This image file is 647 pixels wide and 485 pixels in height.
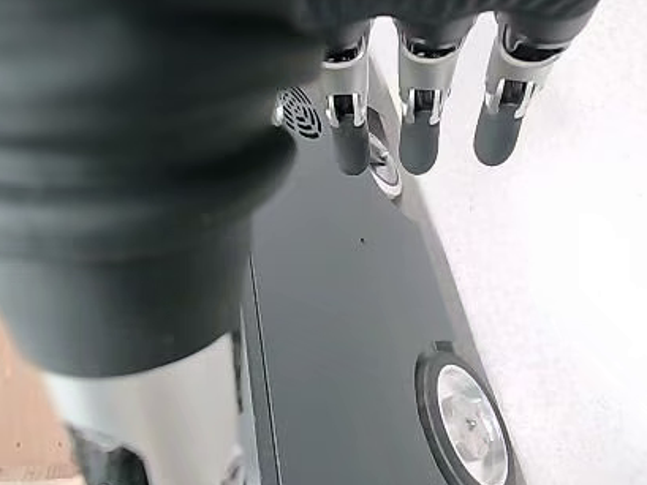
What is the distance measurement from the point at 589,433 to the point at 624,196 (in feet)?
0.984

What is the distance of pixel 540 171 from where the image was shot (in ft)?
2.358

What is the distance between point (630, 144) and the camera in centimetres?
64.6

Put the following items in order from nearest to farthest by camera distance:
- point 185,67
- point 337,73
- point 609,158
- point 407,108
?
point 185,67 < point 337,73 < point 407,108 < point 609,158

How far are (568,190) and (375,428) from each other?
1.504 ft

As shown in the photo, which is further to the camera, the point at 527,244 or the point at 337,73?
the point at 527,244

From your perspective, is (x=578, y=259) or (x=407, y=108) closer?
(x=407, y=108)

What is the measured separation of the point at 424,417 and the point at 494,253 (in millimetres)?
320

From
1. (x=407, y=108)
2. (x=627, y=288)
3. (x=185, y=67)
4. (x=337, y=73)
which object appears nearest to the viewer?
(x=185, y=67)

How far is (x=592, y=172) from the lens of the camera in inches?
26.15

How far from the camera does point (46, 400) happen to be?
0.959ft

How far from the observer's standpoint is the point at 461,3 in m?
0.085

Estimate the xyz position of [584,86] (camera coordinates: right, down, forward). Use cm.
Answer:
(37.5, -22.4, 72.2)

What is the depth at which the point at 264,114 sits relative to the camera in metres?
0.062

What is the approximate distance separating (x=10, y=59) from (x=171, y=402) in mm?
43

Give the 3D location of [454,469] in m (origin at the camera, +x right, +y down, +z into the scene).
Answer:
(0.130, 0.227, 0.473)

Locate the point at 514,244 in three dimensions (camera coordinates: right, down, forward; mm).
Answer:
(273, 2, 702)

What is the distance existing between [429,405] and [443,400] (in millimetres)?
42

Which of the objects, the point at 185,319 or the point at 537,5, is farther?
the point at 537,5

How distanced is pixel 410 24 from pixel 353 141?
0.189 feet

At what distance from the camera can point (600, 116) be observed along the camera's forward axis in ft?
2.254

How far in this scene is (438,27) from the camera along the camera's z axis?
0.136m

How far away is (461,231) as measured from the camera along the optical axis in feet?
2.520
